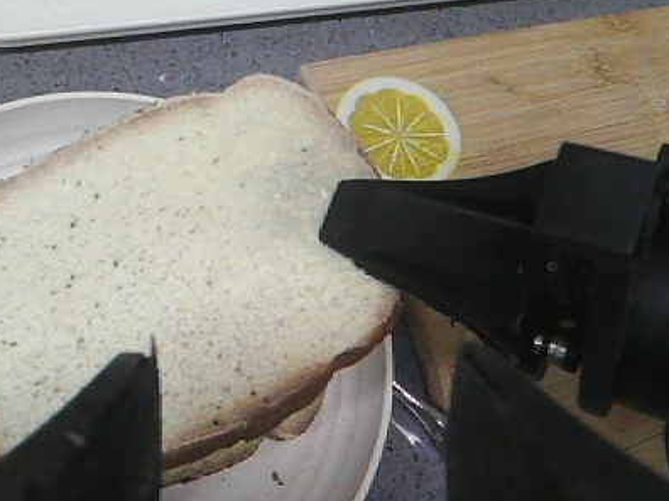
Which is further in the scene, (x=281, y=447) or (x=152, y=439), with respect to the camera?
(x=281, y=447)

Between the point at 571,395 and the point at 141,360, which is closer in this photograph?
the point at 141,360

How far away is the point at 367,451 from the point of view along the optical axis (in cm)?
29.2

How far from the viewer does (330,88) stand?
0.36 meters

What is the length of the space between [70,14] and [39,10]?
0.01m

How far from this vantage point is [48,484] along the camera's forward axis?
8.1 centimetres

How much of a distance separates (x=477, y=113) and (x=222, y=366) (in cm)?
20.4

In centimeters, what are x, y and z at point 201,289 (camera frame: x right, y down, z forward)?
(-3.8, 1.1, 23.6)

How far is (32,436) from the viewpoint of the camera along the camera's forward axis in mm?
91

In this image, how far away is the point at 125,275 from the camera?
23.4 cm

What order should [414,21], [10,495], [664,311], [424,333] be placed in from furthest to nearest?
[414,21]
[424,333]
[664,311]
[10,495]

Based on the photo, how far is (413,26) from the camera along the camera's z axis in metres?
0.42

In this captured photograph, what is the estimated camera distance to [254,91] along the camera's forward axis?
261mm

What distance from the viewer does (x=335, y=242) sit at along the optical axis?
0.24m

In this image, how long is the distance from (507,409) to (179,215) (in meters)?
0.16

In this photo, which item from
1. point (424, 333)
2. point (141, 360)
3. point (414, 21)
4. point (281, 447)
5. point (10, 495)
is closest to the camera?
point (10, 495)

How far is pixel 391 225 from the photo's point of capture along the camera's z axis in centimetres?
23.6

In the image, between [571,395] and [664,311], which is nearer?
[664,311]

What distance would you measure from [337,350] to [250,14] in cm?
20.0

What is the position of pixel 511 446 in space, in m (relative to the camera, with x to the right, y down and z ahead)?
(0.020, 0.022, 0.095)

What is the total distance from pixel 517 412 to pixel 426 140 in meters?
0.27

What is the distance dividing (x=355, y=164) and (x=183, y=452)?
10.0 cm

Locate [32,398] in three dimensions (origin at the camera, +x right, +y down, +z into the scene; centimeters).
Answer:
(-7.9, 3.9, 21.8)
